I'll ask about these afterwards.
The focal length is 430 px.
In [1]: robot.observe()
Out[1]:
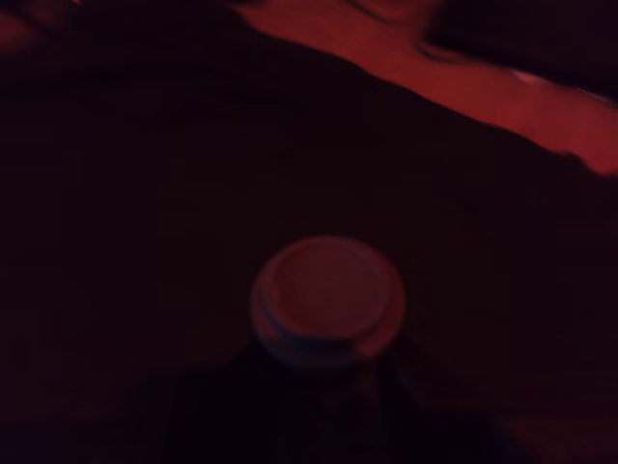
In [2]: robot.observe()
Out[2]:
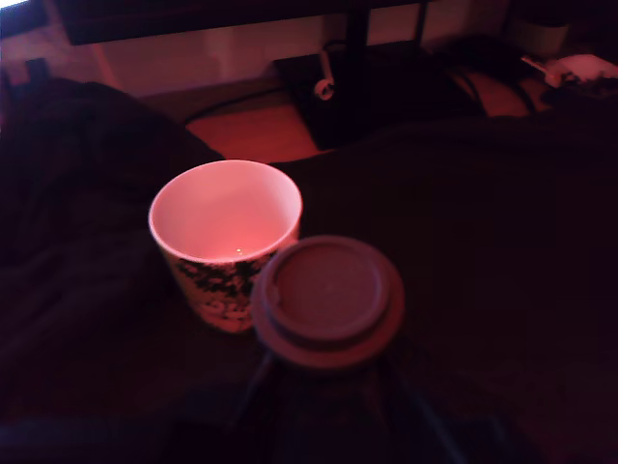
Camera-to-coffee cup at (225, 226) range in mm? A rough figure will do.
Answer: 288 mm
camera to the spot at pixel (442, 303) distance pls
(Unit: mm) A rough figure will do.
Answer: 287 mm
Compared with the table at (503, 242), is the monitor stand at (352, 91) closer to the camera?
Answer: no
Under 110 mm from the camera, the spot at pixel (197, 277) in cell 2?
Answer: no
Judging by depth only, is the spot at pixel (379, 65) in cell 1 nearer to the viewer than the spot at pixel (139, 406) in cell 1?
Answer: no
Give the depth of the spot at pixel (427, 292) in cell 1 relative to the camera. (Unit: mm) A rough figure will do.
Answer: 213 mm
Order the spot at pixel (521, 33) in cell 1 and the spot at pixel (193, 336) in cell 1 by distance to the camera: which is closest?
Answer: the spot at pixel (193, 336) in cell 1
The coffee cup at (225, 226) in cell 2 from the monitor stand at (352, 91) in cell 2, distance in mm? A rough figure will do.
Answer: 251 mm
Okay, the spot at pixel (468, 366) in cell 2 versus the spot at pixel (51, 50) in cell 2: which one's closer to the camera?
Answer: the spot at pixel (468, 366) in cell 2
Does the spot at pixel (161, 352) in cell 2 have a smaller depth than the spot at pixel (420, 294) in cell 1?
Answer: no
